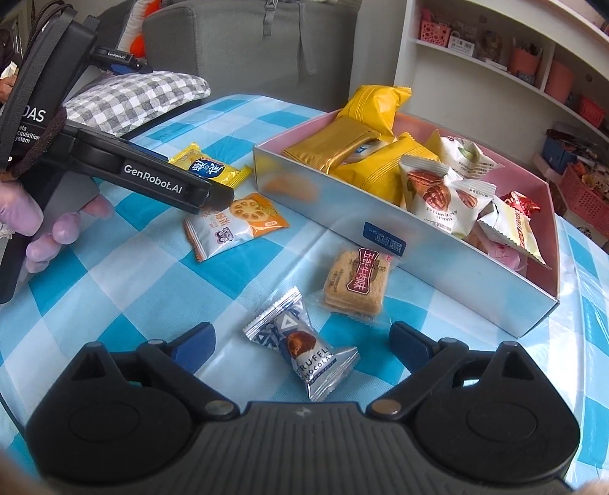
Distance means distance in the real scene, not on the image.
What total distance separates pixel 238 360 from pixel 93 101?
41.3 centimetres

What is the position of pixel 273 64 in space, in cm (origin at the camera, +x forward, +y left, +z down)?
(56.6, 6.9, -47.1)

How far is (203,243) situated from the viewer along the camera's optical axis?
0.640ft

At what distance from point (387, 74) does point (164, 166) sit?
3.803ft

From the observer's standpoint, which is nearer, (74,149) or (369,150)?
(74,149)

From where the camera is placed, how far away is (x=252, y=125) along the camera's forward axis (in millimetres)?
339

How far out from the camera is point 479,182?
6.19 inches

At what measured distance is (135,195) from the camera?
23.8 cm

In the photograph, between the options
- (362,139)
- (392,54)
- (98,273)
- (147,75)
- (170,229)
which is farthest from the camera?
(392,54)

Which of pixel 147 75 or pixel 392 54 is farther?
pixel 392 54

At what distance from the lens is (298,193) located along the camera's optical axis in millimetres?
216

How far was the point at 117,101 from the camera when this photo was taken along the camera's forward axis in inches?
11.50

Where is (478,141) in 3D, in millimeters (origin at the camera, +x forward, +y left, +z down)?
(992, -772, -519)

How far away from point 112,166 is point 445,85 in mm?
1238

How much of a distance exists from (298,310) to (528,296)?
5.61 inches

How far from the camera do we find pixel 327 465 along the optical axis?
0.132ft

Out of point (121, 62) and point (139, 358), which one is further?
point (121, 62)

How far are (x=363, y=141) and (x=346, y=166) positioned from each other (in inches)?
1.65

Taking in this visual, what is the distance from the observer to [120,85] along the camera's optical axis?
0.312m

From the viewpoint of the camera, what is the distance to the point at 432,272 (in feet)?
0.569

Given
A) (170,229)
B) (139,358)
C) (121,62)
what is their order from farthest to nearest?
1. (121,62)
2. (170,229)
3. (139,358)

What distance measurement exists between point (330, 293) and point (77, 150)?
0.527ft

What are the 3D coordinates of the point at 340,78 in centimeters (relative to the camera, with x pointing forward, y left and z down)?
(90.7, -14.2, -68.1)
